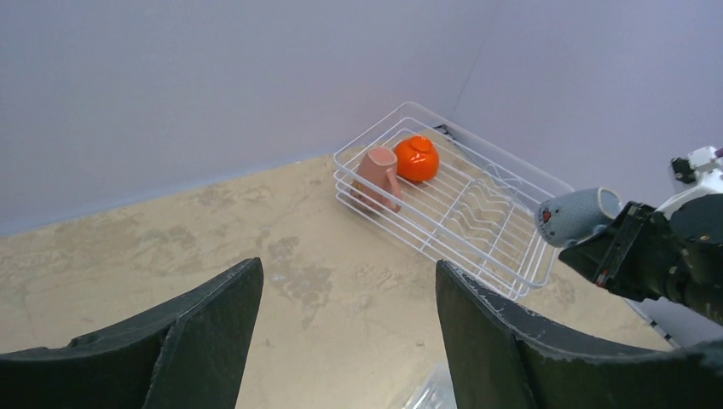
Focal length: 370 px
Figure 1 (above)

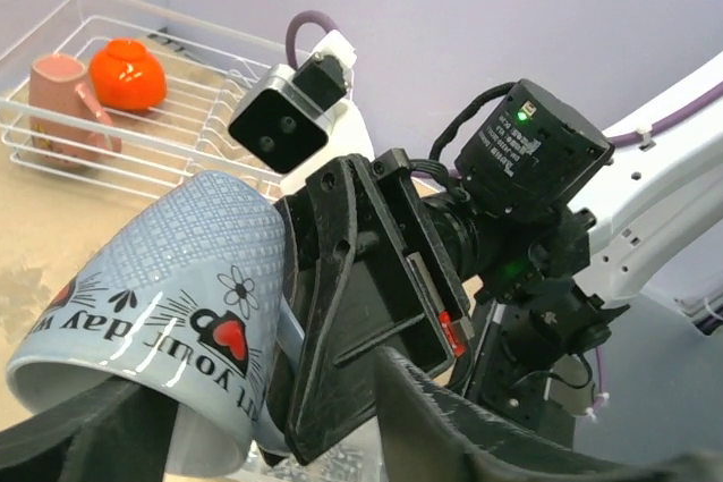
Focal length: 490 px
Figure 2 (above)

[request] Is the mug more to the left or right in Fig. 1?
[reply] right
